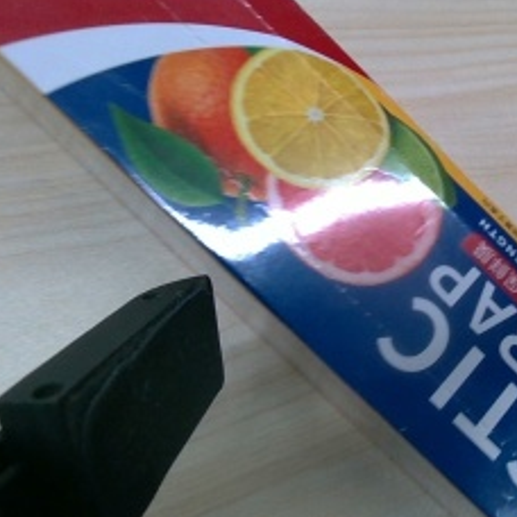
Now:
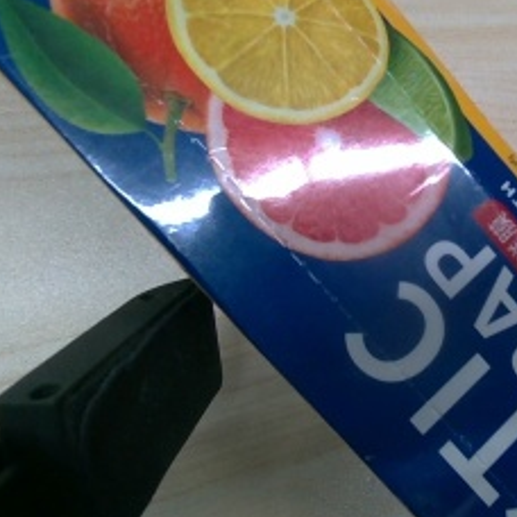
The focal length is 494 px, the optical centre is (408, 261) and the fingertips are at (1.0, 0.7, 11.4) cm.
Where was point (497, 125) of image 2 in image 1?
[469, 174]
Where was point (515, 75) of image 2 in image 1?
[478, 131]
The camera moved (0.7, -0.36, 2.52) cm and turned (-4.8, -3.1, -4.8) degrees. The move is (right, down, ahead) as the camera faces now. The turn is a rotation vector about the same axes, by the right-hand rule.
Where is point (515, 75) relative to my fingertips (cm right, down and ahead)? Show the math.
In image 1: (478, 131)
Lens distortion: small
With the camera's turn undone = (478, 131) rotated by (4.8, 3.1, 4.8) degrees = (521, 92)
Shift in y = 92 - 75 = 17 px
Pixels from centre = 92 - 261 = -169 px
Depth = (focal length × move down - pixels from centre × move ahead) / shift = (494 × (-0.36) - (-169) × 2.52) / 17 = (-177.84 - (-425.88)) / 17 = 248.04 / 17 = 14.6 cm
Right of the camera = (x - centre x) × depth / focal length = (515 - 408) × 14.6 / 494 = 3.2 cm
Down from the camera = (y - centre y) × depth / focal length = (75 - 261) × 14.6 / 494 = -5.5 cm
From the fingertips = (right, down, depth) - fingertips = (3.2, -5.5, 14.6) - (1.0, 0.7, 11.4) = (2.2, -6.2, 3.2) cm
Would closing now pinch that exact spot? no
